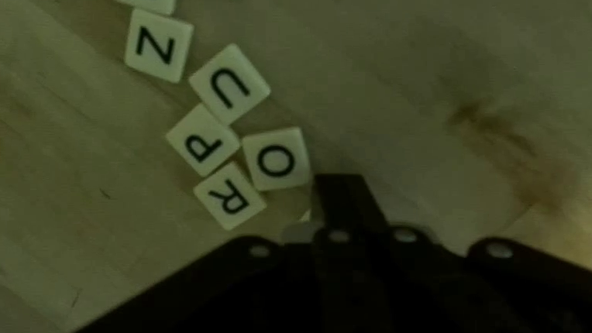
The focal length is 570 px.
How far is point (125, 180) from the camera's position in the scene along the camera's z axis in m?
0.193

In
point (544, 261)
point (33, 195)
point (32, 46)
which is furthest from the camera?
point (33, 195)

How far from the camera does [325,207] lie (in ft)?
0.484

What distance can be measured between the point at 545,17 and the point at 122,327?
124 mm

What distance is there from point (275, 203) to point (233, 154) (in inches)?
0.84

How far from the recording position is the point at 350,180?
6.43 inches

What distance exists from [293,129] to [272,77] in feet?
0.055

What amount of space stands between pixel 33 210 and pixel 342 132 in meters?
0.122

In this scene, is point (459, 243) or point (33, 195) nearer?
point (459, 243)

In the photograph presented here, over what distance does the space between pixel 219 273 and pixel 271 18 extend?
81 millimetres

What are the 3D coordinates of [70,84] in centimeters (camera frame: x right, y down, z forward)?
(-7.5, -2.7, 18.2)

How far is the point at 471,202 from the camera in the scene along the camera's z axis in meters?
0.173

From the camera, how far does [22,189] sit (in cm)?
20.4

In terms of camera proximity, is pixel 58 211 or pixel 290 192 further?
pixel 58 211

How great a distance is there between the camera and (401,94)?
0.163m

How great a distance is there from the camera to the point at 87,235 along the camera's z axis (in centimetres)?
20.7

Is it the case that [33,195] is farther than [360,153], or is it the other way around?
[33,195]

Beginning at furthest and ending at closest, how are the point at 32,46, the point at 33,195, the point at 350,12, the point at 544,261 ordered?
the point at 33,195 → the point at 32,46 → the point at 350,12 → the point at 544,261

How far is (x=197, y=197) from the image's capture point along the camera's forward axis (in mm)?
191

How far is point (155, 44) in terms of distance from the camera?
166 mm

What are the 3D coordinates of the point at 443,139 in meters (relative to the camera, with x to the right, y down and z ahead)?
(0.041, -0.008, 0.167)

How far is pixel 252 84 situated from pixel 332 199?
4.2 centimetres

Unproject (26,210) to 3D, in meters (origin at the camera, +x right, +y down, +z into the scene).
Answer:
(-0.103, 0.017, 0.208)
